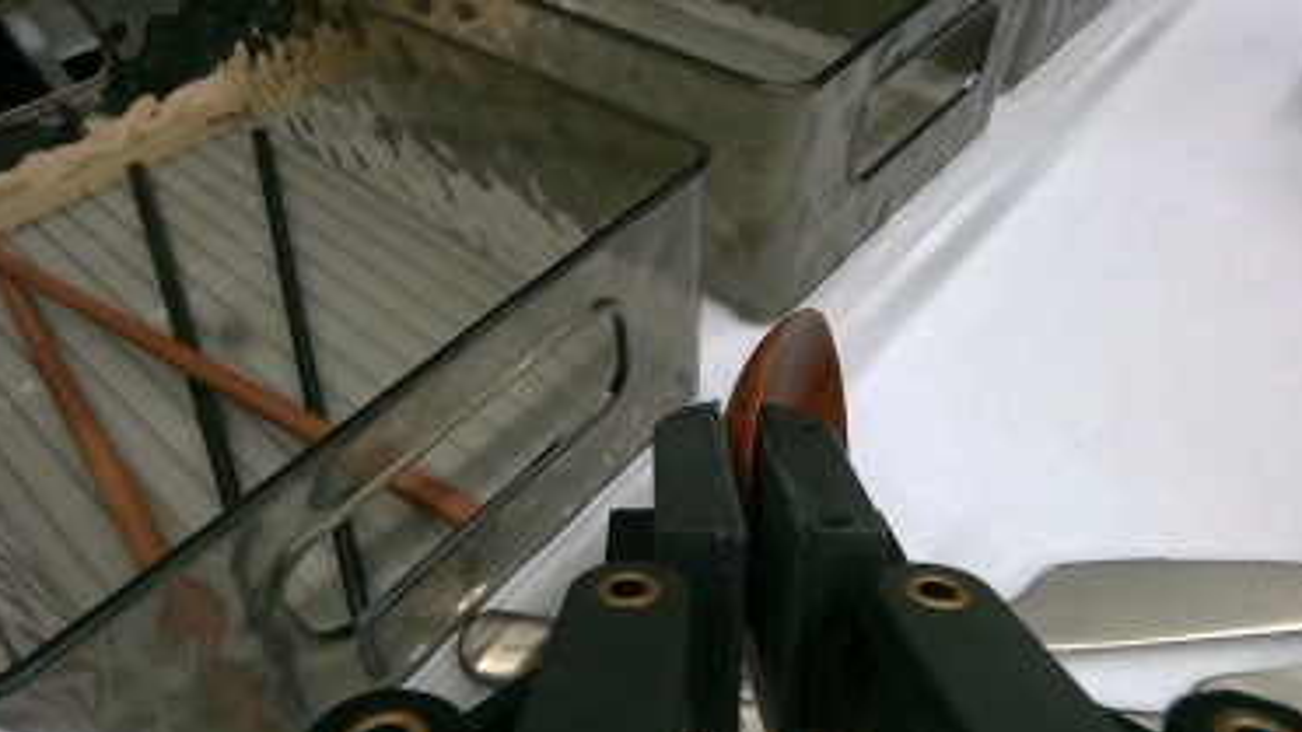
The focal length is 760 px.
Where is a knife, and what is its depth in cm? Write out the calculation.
Position in the image: (1097, 604)
Edges: (1209, 562), (1213, 639)
Apparent size = √((1213 − 1209)² + (639 − 562)²) = 77 px
Physical size ≈ 1.8 cm
Distance from the camera = focal length × physical size ÷ apparent size = 760 × 1.8 ÷ 77 = 17.8 cm
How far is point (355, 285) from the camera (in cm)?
24.7
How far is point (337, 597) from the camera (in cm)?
17.8
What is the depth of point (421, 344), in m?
0.231
